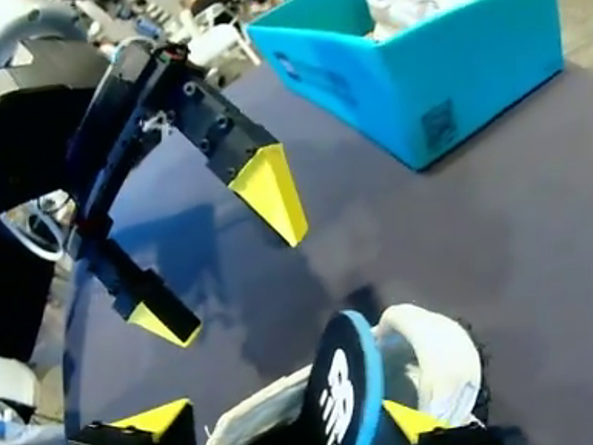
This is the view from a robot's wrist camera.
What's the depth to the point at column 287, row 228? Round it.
Roughly 12 centimeters.

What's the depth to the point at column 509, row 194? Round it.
Roughly 25 centimeters.

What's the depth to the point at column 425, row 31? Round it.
Roughly 21 centimeters.

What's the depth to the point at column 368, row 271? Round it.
Roughly 27 centimeters.

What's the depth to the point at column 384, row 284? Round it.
Roughly 26 centimeters.

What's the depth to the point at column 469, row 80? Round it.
Roughly 26 centimeters.

